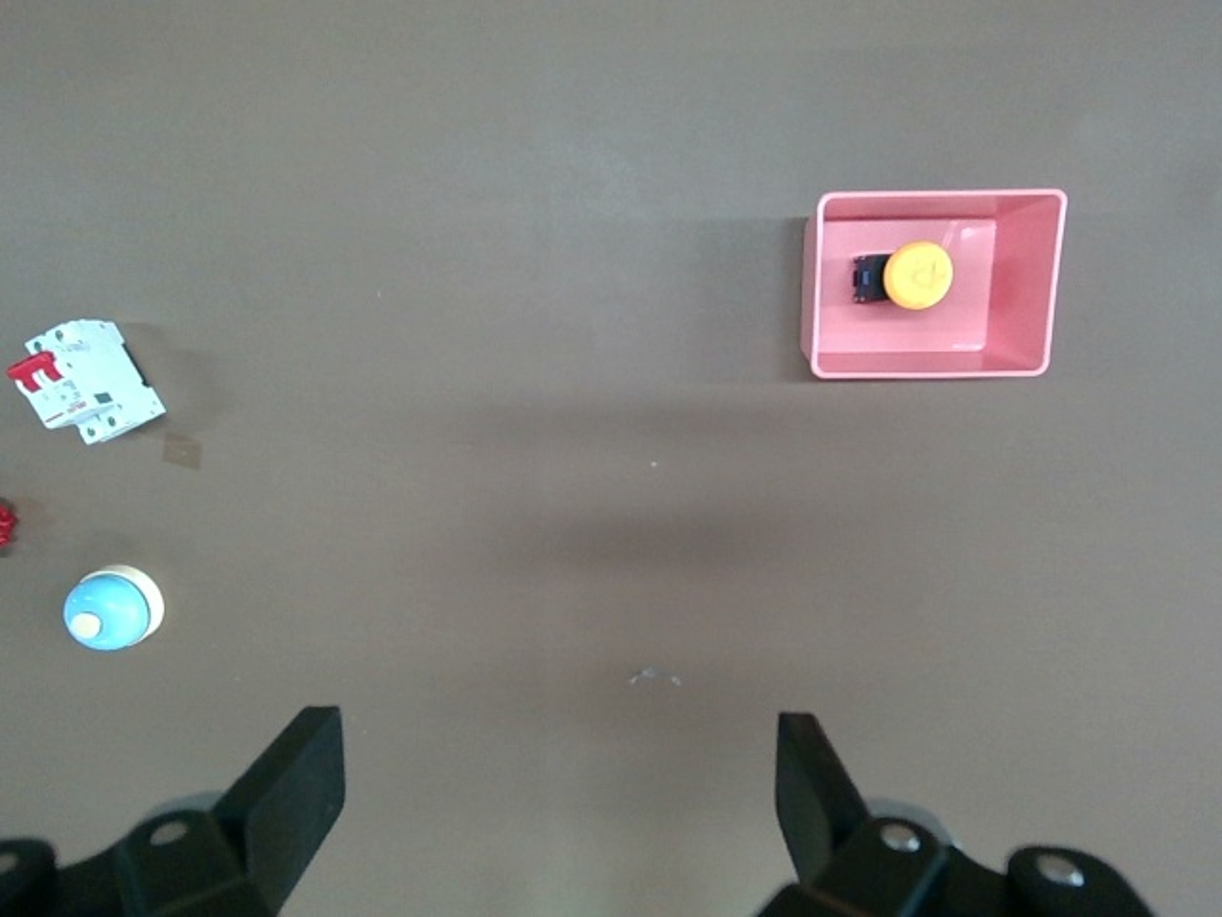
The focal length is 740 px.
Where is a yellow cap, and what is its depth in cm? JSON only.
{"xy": [919, 272], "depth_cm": 42.6}
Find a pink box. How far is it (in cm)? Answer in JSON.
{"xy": [990, 329], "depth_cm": 50.7}
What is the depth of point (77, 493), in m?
0.560
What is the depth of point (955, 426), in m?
0.528
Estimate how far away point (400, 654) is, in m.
0.582
